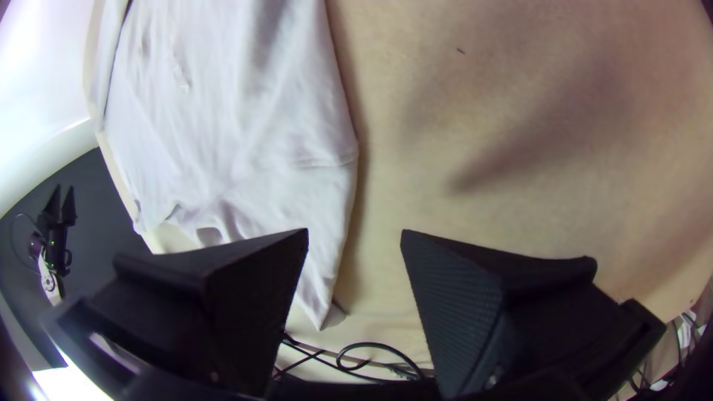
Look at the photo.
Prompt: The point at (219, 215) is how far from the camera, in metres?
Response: about 0.214 m

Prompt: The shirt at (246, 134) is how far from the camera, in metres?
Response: about 0.155 m

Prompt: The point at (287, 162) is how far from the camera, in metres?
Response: about 0.150 m

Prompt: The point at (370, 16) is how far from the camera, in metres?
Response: about 0.094 m

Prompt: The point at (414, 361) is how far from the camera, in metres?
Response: about 0.212 m

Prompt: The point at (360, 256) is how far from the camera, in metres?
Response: about 0.161 m

